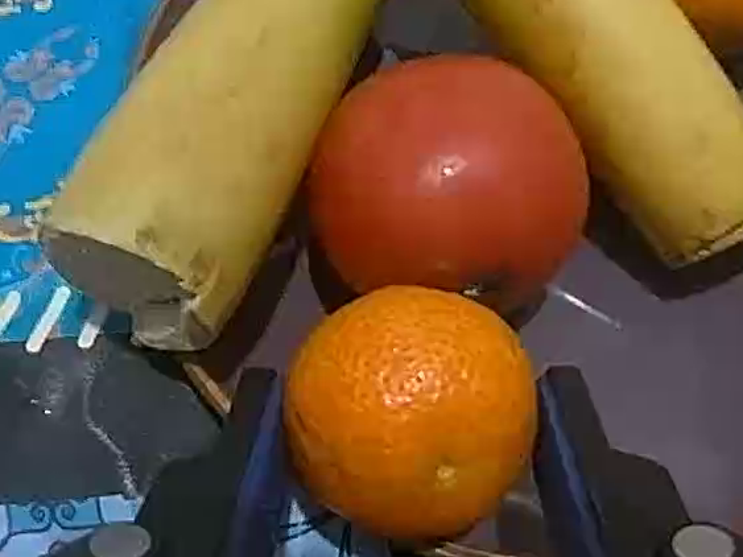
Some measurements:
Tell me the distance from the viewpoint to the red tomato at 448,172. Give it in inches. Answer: Approximately 5.1 inches.
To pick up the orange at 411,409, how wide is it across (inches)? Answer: Approximately 1.4 inches.
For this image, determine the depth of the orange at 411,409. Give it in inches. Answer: Approximately 4.0 inches.
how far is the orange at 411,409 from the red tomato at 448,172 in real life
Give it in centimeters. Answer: Approximately 4.2 centimeters.
